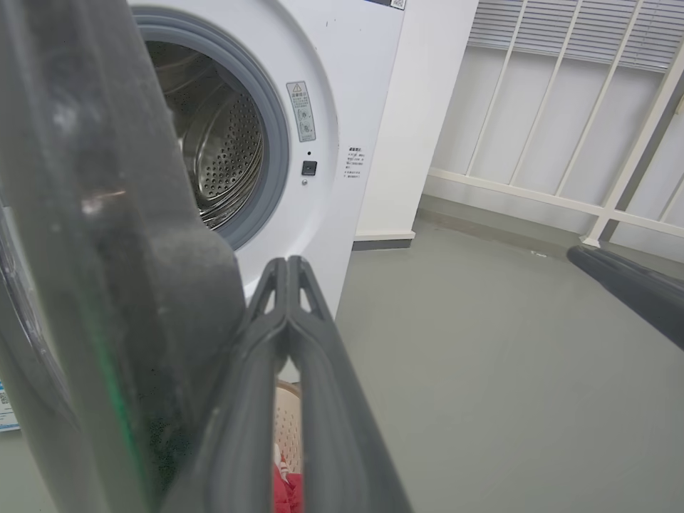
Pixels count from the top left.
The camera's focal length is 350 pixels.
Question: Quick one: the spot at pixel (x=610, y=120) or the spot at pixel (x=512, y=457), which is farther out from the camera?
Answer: the spot at pixel (x=610, y=120)

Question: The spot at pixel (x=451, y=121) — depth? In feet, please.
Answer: 5.9 ft

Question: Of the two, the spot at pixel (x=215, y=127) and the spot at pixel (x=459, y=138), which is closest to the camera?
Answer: the spot at pixel (x=215, y=127)

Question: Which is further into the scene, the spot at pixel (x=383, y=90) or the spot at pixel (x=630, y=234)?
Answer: the spot at pixel (x=630, y=234)

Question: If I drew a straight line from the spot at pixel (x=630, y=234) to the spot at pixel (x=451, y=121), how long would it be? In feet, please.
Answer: 3.2 ft

